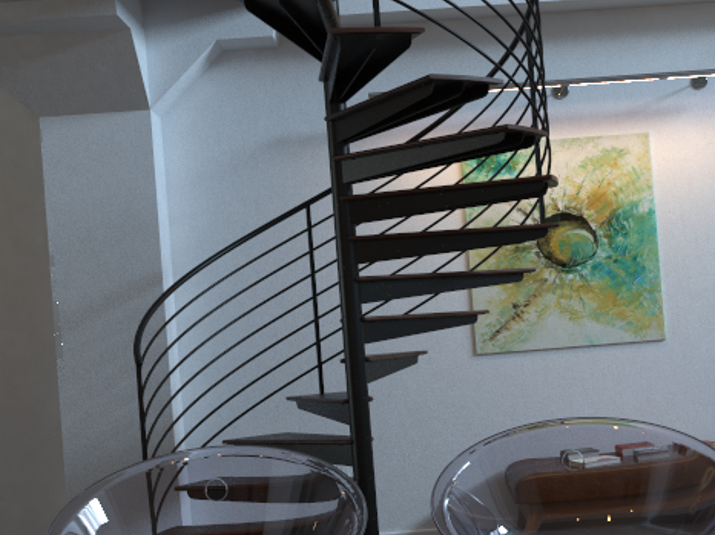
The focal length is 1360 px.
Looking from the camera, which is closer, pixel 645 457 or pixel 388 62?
pixel 645 457

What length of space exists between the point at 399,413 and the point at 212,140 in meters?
1.88

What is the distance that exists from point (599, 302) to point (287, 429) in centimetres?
192

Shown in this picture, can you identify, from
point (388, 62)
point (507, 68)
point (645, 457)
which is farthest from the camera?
point (507, 68)

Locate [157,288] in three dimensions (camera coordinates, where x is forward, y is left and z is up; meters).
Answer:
(7.55, 1.08, -0.12)

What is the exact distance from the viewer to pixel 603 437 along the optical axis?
96.7 inches

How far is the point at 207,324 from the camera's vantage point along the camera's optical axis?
783cm

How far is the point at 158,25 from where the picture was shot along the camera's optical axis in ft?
25.0

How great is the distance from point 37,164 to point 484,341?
2717 millimetres

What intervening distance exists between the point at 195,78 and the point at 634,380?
3.03 meters

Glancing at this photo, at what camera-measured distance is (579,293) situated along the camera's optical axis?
7719 millimetres

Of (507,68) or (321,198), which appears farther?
(507,68)

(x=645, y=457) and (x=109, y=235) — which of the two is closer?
(x=645, y=457)

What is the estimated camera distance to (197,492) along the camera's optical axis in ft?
8.19

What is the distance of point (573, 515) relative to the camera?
243cm

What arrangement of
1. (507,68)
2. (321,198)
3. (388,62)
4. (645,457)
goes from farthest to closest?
(507,68) → (321,198) → (388,62) → (645,457)

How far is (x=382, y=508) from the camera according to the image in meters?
7.73

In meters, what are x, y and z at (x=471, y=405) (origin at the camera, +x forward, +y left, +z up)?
(7.73, -0.65, -0.79)

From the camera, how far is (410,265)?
25.5ft

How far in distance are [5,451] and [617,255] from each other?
11.9 ft

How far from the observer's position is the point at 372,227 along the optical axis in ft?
25.6

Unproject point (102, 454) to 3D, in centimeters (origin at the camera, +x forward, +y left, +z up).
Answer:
(751, 138, -102)

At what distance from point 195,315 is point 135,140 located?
1.03 metres
